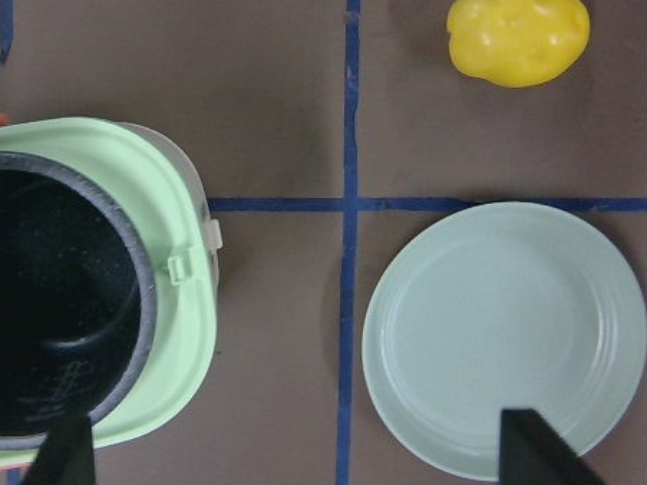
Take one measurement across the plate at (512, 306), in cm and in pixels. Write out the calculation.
Actual span ≈ 20.2 cm
Edge pixels: (366, 378), (641, 297)
Apparent span = √((641 − 366)² + (378 − 297)²) = 287 px
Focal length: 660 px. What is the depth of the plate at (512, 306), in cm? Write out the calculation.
Distance from the camera = focal length × actual span / apparent span = 660 × 20.2 / 287 = 46.5 cm
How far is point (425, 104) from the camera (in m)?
0.473
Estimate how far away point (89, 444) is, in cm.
14.3
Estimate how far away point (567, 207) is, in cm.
48.0
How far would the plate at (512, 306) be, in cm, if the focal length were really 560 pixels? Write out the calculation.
Distance from the camera = focal length × actual span / apparent span = 560 × 20.2 / 287 = 39.4 cm
